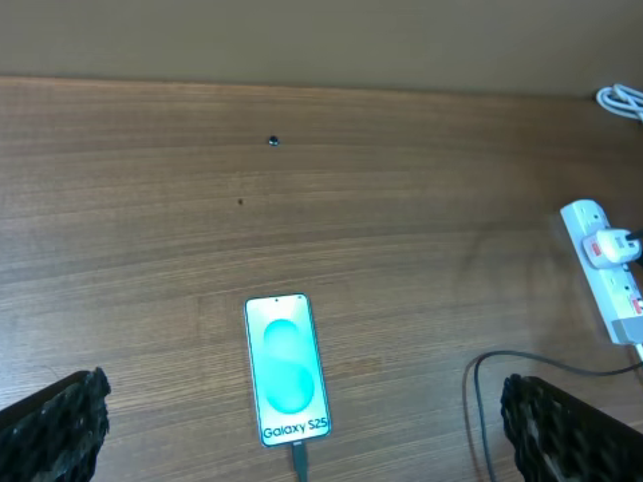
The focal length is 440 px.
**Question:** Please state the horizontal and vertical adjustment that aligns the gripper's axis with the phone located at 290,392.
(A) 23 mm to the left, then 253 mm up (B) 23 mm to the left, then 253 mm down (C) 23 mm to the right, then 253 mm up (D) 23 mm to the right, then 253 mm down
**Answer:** (B)

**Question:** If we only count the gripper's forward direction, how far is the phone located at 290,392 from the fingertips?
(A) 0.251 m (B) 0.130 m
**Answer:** (A)

